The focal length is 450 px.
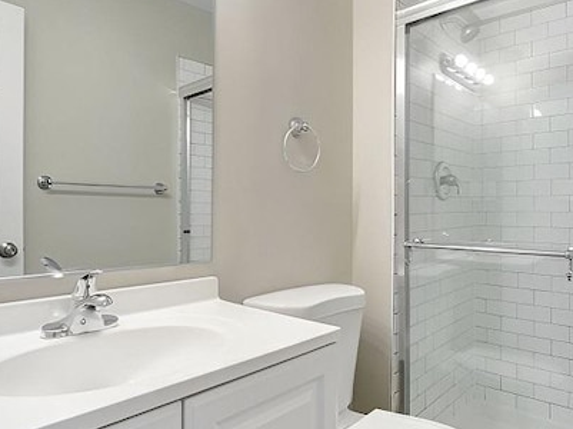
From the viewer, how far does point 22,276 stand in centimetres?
109

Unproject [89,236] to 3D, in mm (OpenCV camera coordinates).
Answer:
(-508, 57, 1213)

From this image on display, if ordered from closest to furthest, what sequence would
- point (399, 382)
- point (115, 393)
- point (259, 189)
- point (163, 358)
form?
point (115, 393) → point (163, 358) → point (259, 189) → point (399, 382)

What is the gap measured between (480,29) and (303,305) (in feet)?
4.32

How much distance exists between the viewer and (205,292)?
1391 mm

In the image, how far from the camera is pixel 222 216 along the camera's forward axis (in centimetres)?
149

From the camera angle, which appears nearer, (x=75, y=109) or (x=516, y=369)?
(x=75, y=109)

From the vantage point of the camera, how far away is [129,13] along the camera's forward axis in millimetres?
1298

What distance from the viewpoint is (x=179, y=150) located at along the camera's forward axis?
138 centimetres

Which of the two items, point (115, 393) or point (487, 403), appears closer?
point (115, 393)

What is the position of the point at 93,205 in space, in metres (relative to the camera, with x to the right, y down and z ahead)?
(-0.50, -0.02, 1.22)

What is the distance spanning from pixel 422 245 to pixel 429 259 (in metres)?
0.08

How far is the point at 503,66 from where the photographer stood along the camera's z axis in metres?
1.81

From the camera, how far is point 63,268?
1.15 meters

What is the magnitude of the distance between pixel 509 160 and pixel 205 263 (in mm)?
1288

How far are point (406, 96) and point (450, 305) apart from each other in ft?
3.08

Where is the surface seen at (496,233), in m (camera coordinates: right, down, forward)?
(0.87, 0.08, 1.82)

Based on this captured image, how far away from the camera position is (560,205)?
160 cm

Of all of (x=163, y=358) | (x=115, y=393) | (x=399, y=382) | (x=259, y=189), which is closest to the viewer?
(x=115, y=393)

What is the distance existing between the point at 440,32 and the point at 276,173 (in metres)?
0.95

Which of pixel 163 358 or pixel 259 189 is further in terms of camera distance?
pixel 259 189

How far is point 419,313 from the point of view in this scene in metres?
1.94

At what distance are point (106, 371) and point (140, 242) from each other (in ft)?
1.19
